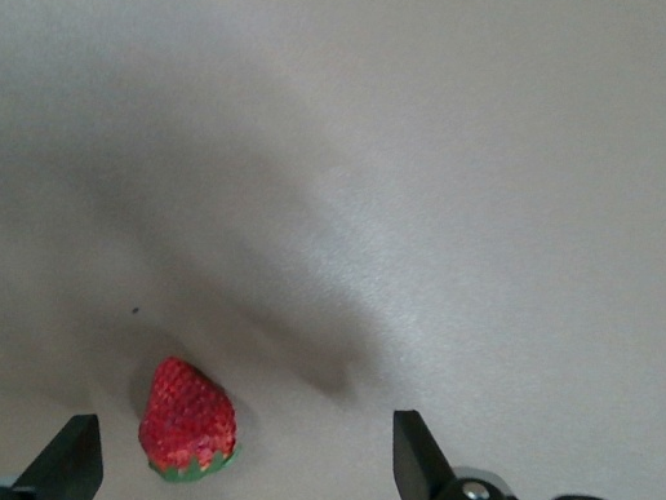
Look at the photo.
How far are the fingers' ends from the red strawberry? About 22mm
